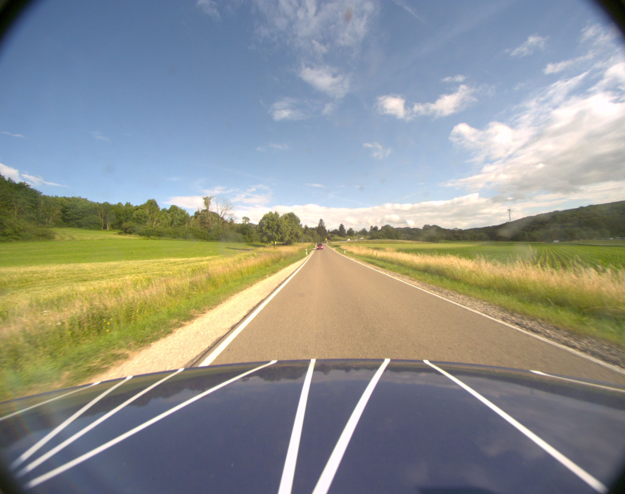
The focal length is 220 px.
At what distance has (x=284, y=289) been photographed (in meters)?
8.80

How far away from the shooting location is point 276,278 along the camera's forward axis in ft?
42.6

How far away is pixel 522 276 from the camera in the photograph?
6304 mm

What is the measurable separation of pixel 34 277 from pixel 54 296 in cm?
1096

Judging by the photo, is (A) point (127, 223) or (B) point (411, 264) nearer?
(B) point (411, 264)

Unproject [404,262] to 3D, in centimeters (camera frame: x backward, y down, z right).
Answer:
(-1546, 93, 635)

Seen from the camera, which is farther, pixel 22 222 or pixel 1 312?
pixel 22 222

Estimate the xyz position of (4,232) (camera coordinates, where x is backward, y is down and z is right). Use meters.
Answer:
(-47.67, -3.60, -67.25)

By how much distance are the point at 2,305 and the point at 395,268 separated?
17.6 m

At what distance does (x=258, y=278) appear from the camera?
40.2ft

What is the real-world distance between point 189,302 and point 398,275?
9.96 meters

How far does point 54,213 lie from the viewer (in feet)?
192

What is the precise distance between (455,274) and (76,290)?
17480mm

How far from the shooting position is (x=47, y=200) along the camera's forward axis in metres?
58.2

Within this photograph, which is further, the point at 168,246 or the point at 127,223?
the point at 127,223

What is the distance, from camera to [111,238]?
62.7 m

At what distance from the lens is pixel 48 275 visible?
54.5 feet

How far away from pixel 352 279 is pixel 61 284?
18110 millimetres

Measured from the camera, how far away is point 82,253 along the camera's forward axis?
36.6 m

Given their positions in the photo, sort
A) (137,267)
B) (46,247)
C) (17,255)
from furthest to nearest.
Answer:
1. (46,247)
2. (17,255)
3. (137,267)

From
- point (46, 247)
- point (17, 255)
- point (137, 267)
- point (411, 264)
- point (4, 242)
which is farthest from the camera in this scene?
point (4, 242)

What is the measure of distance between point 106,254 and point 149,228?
4043cm

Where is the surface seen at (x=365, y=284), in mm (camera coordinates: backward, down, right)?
(-9427, 1506, 2238)
